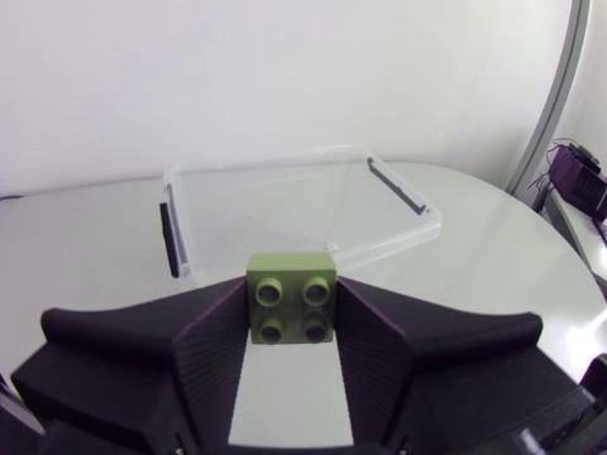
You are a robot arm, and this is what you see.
I need to know which of pixel (221,127) and pixel (96,87) is farther from the camera.

pixel (221,127)

depth of pixel (113,71)
Answer in centimeters. Leave out the unit.

38.3

Pixel (253,269) is how far from the camera, in centimeters? Leave out the unit.

9.4

From the camera's viewpoint, is pixel (429,134) closer in than pixel (194,18)?

Nope.

So how far away from us is pixel (378,17) in this picture, in centimeters? Leave out the unit.

49.1

